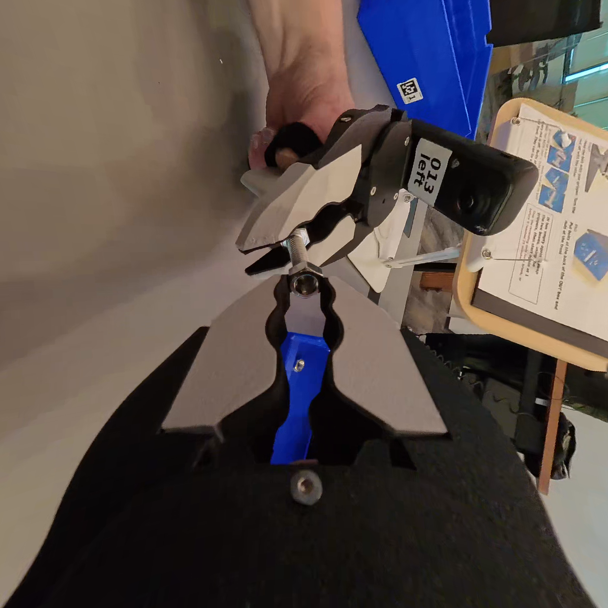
nearer the camera? the spot at [536, 51] or the spot at [290, 356]
Answer:
the spot at [290, 356]
Let me check the distance from the printed instruction sheet at [554, 219] to the spot at [72, 463]. (in m)
Answer:
0.553 m
Say how far the spot at [420, 221] is from the spot at [536, 51]. (in m)
Answer:
5.304 m
